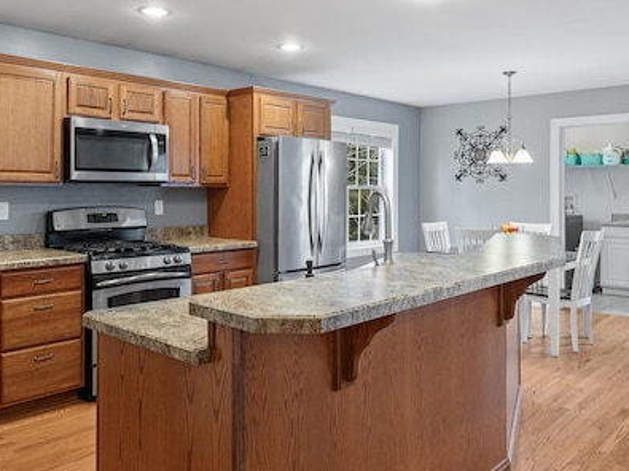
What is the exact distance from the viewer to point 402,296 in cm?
162

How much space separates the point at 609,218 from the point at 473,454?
644 cm

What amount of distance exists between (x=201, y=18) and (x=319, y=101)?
170 cm

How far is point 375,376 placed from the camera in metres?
1.88

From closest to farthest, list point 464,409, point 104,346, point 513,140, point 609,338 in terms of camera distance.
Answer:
point 104,346, point 464,409, point 609,338, point 513,140

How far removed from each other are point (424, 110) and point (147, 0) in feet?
15.2

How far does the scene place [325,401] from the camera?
1696mm

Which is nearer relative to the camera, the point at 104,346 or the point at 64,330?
the point at 104,346

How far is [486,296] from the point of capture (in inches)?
97.4

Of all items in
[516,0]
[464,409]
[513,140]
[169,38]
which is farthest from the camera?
[513,140]

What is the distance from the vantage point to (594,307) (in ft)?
22.1

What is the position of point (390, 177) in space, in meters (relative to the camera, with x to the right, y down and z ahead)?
(0.86, -0.66, 6.90)

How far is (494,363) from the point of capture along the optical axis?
255 centimetres

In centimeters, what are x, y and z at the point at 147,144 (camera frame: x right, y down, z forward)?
(-114, -63, 413)

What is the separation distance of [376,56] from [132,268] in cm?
242

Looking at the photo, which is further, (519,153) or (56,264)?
(519,153)

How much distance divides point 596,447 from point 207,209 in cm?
322

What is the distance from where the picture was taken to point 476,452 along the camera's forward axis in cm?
243

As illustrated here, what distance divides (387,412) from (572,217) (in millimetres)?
6502

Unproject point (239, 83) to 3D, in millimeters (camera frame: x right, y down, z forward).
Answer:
(-645, -1307, 5186)

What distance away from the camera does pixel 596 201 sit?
806cm

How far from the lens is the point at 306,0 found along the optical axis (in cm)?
334

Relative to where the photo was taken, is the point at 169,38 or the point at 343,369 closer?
the point at 343,369
